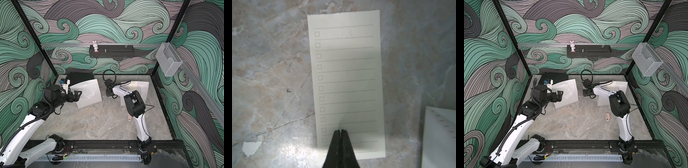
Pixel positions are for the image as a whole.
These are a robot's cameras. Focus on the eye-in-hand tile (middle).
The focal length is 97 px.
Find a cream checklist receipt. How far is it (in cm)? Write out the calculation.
Pixel: (346, 78)
Opposite edges: (313, 89), (382, 83)
Size in the image = √((382 - 313)² + (89 - 83)²) = 69 px
Actual size ≈ 6.9 cm
Depth = focal length × actual size / size in the image = 97 × 6.9 / 69 = 9.7 cm
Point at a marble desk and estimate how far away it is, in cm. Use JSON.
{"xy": [258, 70], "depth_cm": 9.1}
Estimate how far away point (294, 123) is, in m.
0.095
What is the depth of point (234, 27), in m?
0.089
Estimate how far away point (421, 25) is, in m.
0.097
